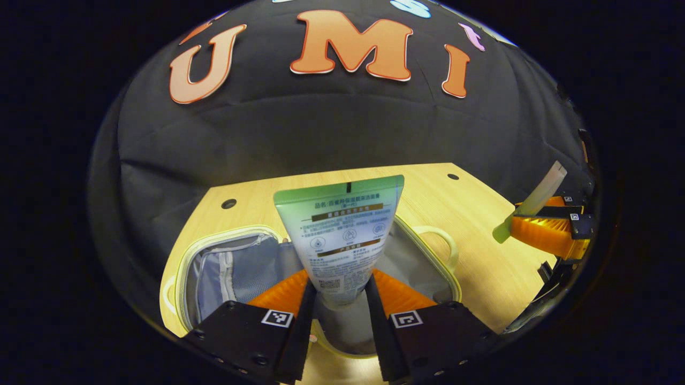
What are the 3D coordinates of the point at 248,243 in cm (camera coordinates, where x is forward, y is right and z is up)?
(30.6, -19.5, -11.1)

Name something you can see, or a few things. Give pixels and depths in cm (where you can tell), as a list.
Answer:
- open suitcase (235, 267): 25.7 cm
- handle (441, 240)
- green-topped tube (342, 235): 7.4 cm

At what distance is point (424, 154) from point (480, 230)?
44.8cm

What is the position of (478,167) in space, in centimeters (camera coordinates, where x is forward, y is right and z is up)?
(81.5, 86.1, 20.6)

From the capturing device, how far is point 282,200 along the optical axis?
60 mm

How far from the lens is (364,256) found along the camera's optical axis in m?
0.09

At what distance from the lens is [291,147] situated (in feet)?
1.79

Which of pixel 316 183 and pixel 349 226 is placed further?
pixel 316 183

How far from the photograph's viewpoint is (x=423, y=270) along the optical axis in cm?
25.4

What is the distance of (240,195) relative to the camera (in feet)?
1.78

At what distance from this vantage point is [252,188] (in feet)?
1.91

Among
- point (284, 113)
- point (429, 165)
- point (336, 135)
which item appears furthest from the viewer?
point (429, 165)

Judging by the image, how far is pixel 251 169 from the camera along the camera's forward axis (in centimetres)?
57.3

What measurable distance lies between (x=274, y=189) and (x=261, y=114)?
29.7cm

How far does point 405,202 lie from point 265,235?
0.40 meters

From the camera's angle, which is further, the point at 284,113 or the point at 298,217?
the point at 284,113

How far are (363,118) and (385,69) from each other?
8.41 inches

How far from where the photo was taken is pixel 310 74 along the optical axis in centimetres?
36.5
